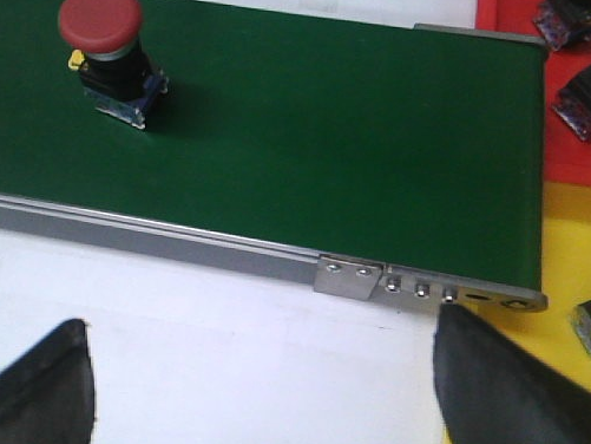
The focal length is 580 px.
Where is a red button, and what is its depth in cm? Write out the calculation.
Location: (99, 17)
Opposite edges: (59, 19), (142, 19)
Apparent span = 142 - 59 = 83 px
Real span ~ 3.8 cm
Distance from the camera = focal length * real span / apparent span = 580 * 3.8 / 83 = 26.6 cm
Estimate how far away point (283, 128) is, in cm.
32.7
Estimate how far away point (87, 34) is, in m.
0.27
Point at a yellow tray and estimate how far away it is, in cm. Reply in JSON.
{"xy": [589, 222], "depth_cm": 36.3}
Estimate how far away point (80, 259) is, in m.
0.38
